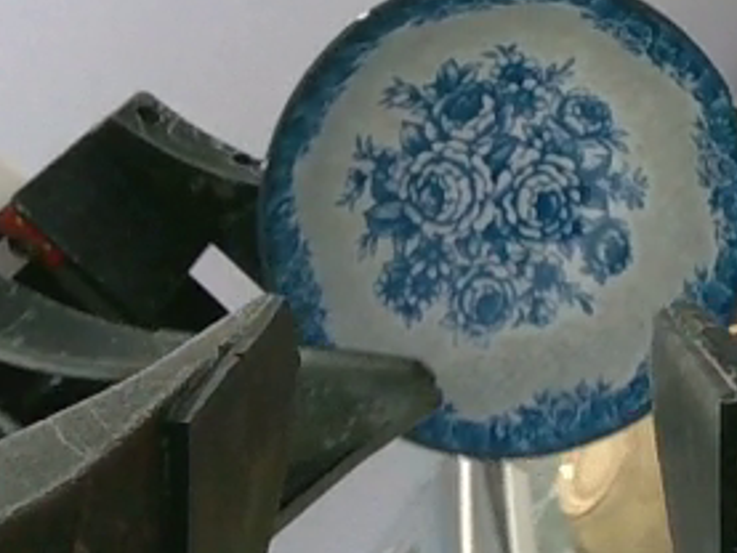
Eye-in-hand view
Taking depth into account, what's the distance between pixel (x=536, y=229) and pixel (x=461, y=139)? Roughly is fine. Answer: 1 inch
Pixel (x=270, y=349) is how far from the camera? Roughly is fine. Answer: 5 inches
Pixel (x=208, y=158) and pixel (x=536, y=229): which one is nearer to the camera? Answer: Pixel (x=536, y=229)
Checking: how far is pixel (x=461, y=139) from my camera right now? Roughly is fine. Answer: 10 inches
